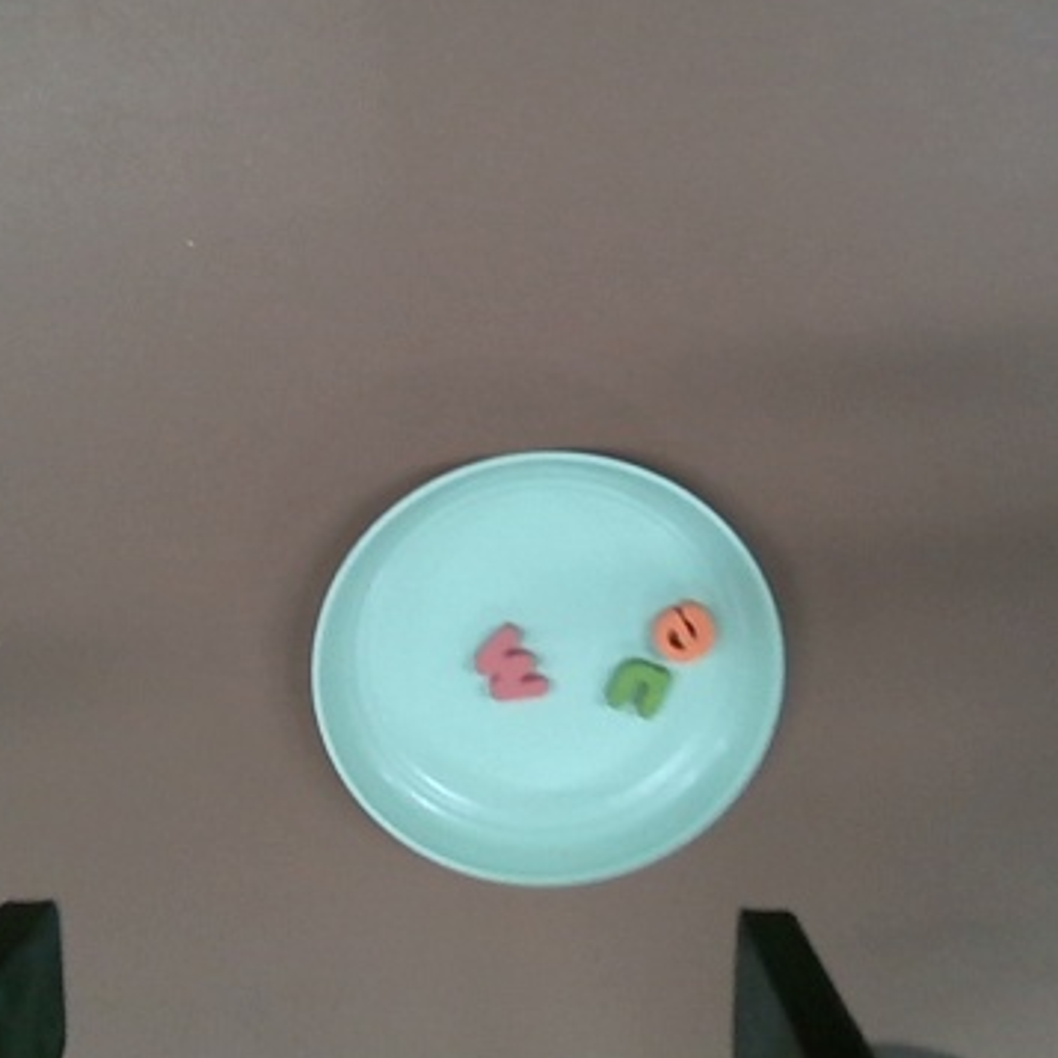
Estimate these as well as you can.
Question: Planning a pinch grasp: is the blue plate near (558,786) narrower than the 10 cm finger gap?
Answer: no

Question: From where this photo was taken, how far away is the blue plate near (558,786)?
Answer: About 52.1 cm from the camera.

